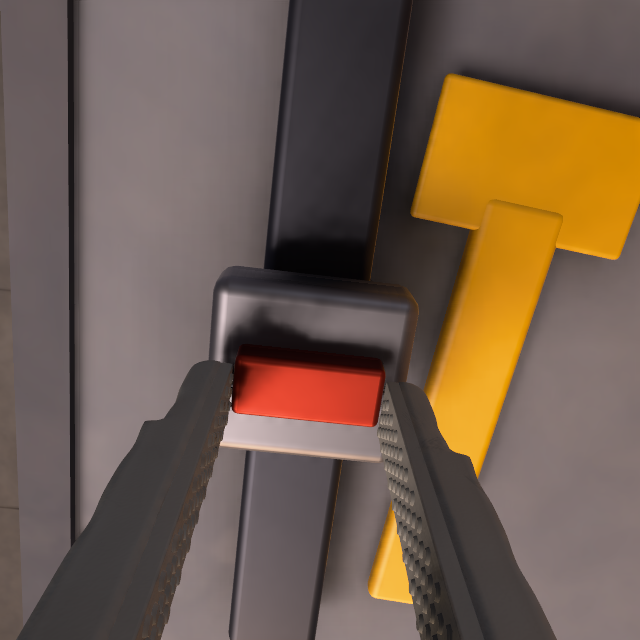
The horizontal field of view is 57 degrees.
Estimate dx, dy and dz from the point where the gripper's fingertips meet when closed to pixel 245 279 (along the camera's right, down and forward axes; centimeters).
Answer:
(-1.7, -3.4, -0.1)

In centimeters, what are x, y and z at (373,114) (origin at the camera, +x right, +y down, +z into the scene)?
(1.6, -6.0, 17.3)

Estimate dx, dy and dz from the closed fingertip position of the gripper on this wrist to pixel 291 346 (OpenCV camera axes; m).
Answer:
(-0.004, -0.015, 0.002)

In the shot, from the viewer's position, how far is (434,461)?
12.4 cm

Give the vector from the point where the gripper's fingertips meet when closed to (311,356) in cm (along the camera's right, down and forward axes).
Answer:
(0.1, -1.2, -0.2)

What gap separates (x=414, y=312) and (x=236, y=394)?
55mm

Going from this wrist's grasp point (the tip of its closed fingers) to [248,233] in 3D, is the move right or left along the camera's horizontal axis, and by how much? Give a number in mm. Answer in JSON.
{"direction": "left", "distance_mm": 21}

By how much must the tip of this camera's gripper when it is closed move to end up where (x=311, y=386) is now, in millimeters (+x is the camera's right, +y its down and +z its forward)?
(1, -4, -5)

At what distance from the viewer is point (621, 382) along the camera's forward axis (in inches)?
8.90

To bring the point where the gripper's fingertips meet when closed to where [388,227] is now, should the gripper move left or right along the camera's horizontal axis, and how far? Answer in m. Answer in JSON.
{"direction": "right", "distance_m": 0.028}

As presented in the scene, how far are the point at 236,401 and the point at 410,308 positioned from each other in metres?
0.056

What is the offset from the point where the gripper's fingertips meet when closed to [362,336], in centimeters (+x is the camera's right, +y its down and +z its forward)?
(1.6, -1.8, 0.2)

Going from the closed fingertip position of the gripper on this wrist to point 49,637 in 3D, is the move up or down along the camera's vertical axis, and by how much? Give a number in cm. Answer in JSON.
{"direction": "down", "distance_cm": 1.7}

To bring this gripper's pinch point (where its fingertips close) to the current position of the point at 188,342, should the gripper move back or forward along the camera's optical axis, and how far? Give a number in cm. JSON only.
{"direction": "forward", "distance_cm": 5.1}

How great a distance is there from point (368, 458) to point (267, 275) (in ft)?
0.211

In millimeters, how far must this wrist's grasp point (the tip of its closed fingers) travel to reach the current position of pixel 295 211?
58

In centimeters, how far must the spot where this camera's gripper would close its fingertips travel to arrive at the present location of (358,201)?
6.2

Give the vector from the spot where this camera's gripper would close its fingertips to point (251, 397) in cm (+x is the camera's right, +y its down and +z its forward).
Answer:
(-1.5, -0.1, -0.4)

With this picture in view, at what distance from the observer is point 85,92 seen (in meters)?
0.191

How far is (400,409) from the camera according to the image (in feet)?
0.486
